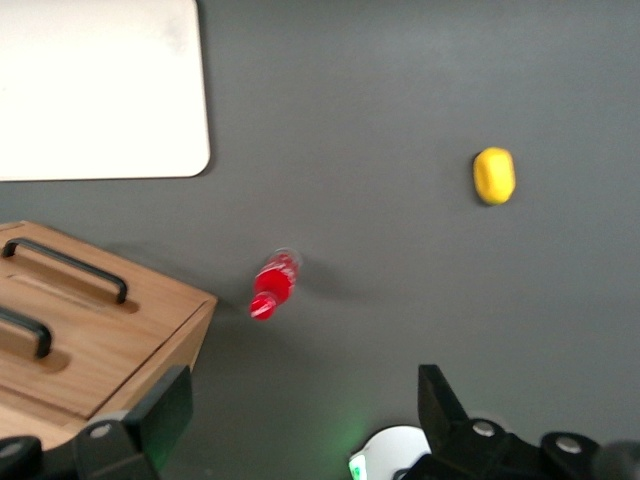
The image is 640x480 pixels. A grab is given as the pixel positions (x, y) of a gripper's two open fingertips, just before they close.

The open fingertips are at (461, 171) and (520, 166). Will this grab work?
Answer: Yes

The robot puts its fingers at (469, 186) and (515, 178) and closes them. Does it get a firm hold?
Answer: Yes

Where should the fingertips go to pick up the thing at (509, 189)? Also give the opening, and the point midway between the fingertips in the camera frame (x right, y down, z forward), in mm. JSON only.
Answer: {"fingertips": [[477, 203], [507, 148]], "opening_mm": 89, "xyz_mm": [247, -95, 566]}

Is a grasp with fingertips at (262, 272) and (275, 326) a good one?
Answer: Yes

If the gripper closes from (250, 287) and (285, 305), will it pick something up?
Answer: Yes

